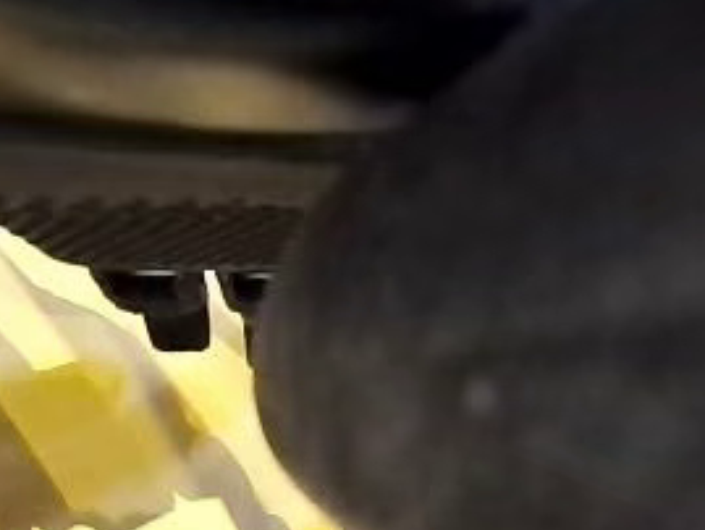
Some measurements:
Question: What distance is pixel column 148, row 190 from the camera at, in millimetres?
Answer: 63 mm

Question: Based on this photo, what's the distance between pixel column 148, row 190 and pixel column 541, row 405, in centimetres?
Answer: 3.5 cm

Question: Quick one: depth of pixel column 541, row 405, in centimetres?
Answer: 4.7 cm

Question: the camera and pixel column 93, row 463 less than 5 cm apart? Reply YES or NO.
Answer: NO

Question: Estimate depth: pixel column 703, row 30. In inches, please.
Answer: 1.8 in

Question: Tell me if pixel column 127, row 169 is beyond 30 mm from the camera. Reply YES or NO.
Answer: YES

